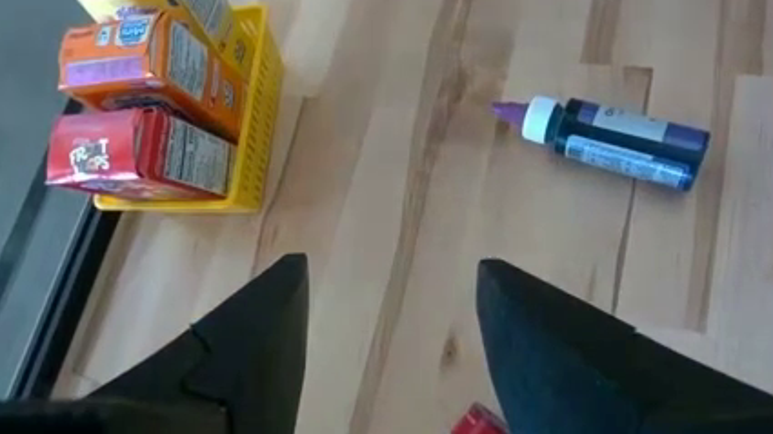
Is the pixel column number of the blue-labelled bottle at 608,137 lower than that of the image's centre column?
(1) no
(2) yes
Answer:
(1)
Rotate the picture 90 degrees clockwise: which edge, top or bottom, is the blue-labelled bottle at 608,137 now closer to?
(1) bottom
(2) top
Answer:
(1)
